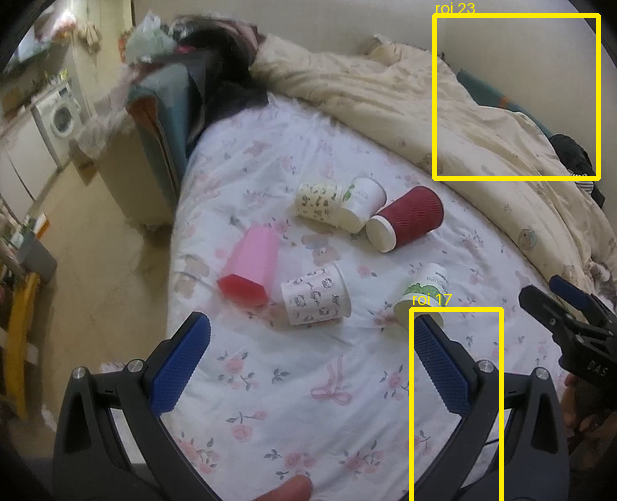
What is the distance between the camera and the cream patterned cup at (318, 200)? Approximately 34.9 centimetres.
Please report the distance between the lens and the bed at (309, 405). Looks like 22.5 centimetres.
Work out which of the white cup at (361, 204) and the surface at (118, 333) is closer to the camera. It's the white cup at (361, 204).
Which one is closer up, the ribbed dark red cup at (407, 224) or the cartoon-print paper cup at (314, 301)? The cartoon-print paper cup is nearer the lens.
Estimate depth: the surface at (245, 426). 19.5 centimetres, roughly.
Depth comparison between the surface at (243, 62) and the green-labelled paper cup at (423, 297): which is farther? I'd go with the surface at (243, 62).
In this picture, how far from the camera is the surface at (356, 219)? It's 35.0 centimetres away.
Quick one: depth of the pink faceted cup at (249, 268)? Its depth is about 26.5 centimetres.
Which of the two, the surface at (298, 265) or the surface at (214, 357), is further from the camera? the surface at (298, 265)
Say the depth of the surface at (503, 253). Close to 37.3 centimetres.
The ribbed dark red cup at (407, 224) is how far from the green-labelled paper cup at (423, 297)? About 12.3 centimetres apart.
